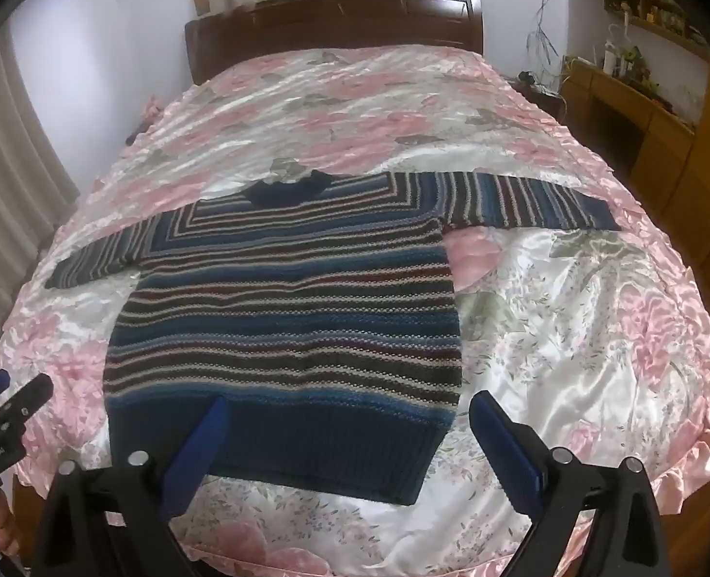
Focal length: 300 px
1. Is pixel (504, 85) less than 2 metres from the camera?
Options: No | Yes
Yes
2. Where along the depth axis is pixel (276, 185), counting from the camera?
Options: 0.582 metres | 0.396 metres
0.582 metres
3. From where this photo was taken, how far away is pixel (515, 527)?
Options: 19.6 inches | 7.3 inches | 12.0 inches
7.3 inches
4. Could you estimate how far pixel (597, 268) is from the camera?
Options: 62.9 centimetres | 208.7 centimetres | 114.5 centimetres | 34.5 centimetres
34.5 centimetres
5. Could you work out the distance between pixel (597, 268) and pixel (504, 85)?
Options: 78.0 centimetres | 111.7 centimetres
111.7 centimetres
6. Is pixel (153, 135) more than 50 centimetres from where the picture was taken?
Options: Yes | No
Yes
